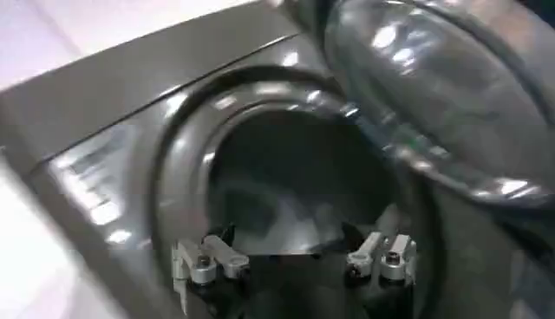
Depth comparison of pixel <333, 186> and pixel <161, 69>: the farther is pixel <333, 186>.
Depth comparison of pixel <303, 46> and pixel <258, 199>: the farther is pixel <303, 46>.
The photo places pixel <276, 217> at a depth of 54.1 cm.
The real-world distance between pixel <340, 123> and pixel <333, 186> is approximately 13.4 cm.
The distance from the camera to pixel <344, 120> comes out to 60.3 cm.
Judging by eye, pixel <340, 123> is 60.2 cm from the camera.
